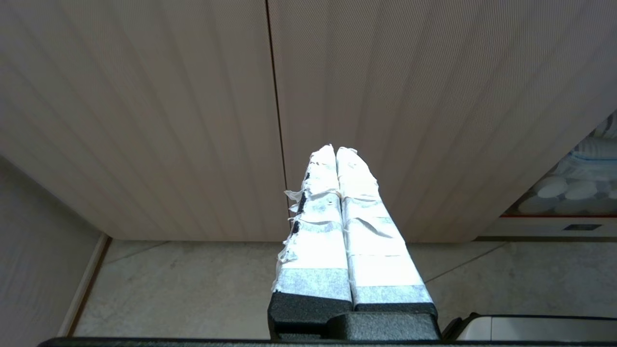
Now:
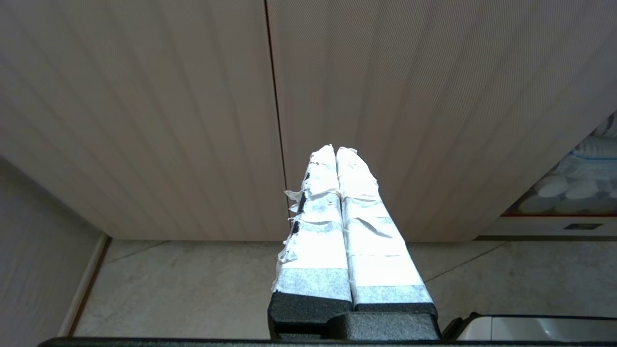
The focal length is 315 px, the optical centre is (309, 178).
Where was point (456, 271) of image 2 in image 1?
[456, 272]
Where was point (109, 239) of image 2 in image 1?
[109, 239]
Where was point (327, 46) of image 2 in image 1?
[327, 46]
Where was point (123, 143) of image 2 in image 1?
[123, 144]
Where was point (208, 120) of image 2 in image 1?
[209, 121]
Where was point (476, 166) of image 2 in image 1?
[476, 166]
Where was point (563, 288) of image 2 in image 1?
[562, 289]
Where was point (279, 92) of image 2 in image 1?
[280, 92]
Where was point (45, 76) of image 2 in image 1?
[46, 76]
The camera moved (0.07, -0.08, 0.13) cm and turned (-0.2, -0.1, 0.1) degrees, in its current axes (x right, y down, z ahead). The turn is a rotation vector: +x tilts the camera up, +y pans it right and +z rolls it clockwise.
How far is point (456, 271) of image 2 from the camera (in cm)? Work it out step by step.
Match in image 1: (456, 272)
Lens distortion: small
With the camera's turn undone = (456, 272) rotated by (0.2, 0.1, -0.1) degrees = (457, 271)
Shift in x = 457 - 456 = 1 px, too small to triangulate
Depth by eye ~ 74.8 cm
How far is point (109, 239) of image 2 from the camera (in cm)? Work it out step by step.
Match in image 1: (109, 239)
Lens distortion: small
With the camera's turn undone = (109, 239) rotated by (0.2, 0.1, -0.1) degrees = (110, 238)
Shift in x = 110 - 109 = 1 px, too small to triangulate
Depth by eye ~ 78.0 cm
